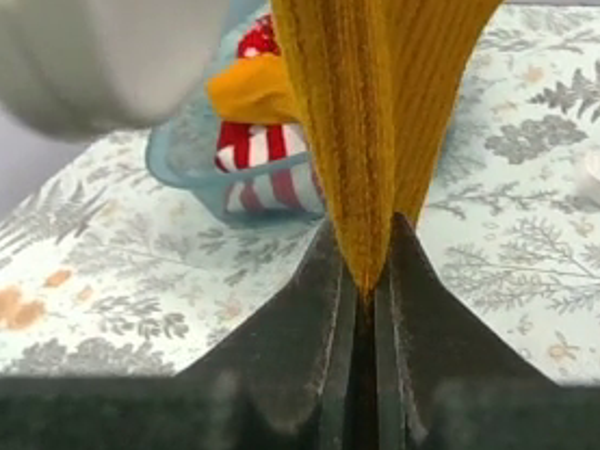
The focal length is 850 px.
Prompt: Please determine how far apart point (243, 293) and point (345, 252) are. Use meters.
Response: 0.492 m.

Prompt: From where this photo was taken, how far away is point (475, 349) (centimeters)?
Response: 8.8 cm.

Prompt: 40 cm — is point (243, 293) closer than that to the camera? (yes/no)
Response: No.

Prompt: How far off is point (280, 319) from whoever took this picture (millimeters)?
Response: 98 mm.

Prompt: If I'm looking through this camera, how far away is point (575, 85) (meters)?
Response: 0.637 m.

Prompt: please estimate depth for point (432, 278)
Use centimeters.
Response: 11.2 cm.

